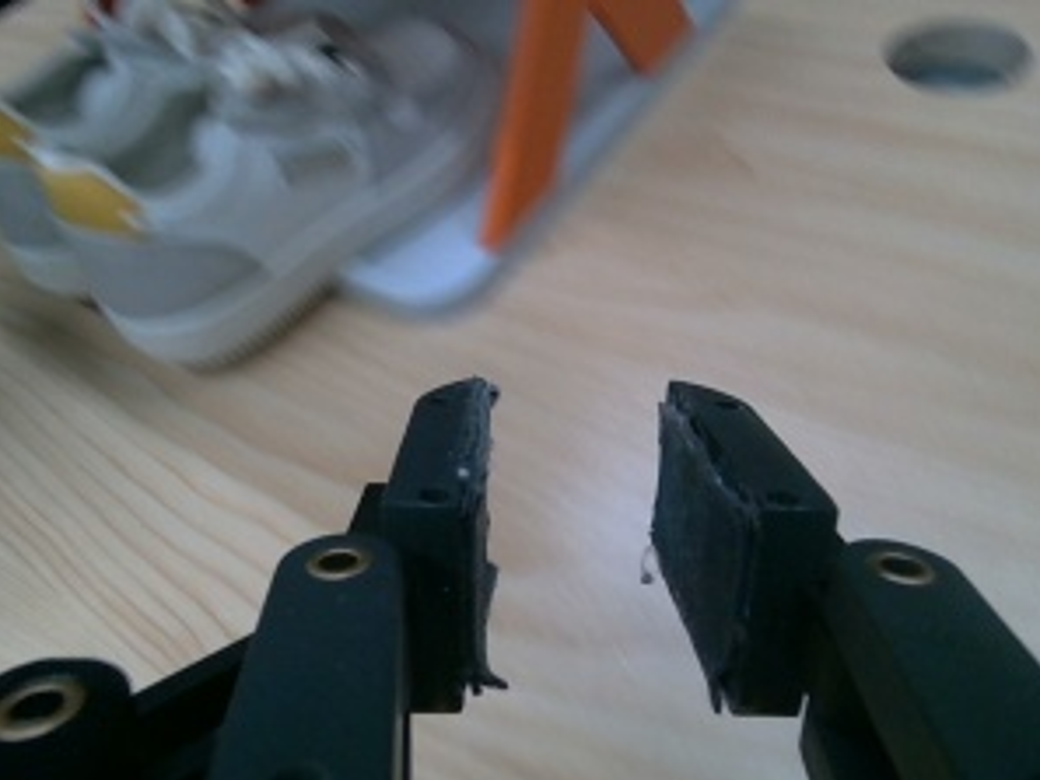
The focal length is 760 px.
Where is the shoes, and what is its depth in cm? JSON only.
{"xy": [176, 211], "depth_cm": 21.3}
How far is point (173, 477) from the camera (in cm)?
23.9
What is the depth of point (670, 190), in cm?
27.3
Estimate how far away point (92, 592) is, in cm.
22.1
